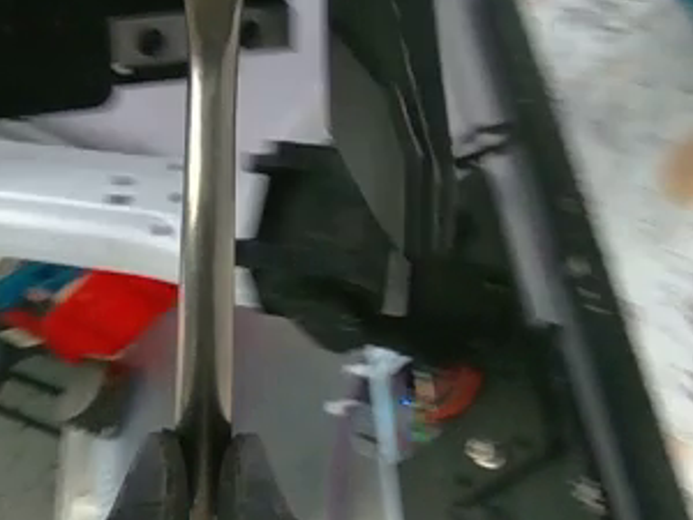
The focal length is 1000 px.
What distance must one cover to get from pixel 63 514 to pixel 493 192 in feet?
1.848

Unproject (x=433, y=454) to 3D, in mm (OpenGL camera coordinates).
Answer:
(44, -104, -539)

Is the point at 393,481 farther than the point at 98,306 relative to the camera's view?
No

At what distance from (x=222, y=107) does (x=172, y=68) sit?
84mm

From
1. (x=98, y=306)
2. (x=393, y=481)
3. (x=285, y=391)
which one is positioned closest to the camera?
(x=393, y=481)

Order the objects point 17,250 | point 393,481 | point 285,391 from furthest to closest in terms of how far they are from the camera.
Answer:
1. point 285,391
2. point 393,481
3. point 17,250

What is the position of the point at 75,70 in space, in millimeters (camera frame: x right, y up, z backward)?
(-56, 38, -201)

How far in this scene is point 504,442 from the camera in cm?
50.1

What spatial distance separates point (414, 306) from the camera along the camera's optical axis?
1.656 feet

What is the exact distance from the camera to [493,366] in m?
0.527

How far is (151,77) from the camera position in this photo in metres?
0.207

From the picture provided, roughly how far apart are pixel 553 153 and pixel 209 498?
474 mm

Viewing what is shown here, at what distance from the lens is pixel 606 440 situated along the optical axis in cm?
46.6

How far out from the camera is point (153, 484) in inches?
4.47

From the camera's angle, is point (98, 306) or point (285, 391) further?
point (98, 306)

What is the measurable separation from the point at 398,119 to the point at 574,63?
456 millimetres

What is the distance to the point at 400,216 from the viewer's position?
0.509 feet

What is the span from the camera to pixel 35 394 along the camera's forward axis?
2.074 m

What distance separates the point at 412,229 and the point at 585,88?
44.0cm

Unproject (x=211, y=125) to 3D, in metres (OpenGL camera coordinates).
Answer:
(-0.018, 0.017, -0.130)

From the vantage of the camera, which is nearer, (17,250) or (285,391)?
(17,250)

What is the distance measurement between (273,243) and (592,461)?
0.174 metres

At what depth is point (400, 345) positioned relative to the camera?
1.708 feet
